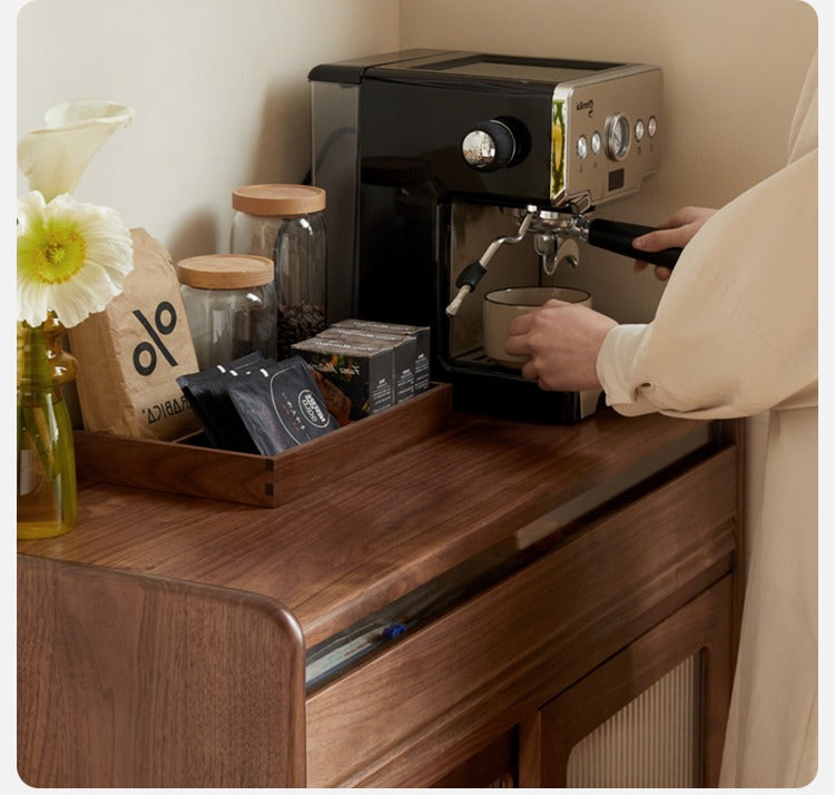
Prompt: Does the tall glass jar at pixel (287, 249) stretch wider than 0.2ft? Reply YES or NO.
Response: YES

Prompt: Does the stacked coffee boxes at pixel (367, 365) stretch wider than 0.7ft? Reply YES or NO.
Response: NO

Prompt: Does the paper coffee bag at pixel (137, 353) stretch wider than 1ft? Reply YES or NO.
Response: NO

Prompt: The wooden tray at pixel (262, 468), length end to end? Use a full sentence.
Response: In real life, the wooden tray at pixel (262, 468) is about 1.3ft long.

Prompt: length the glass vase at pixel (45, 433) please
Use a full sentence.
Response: At full length, the glass vase at pixel (45, 433) measures close to 0.7ft.

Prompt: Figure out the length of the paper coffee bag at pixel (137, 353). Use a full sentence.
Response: The longest measurement of the paper coffee bag at pixel (137, 353) is around 0.7ft.

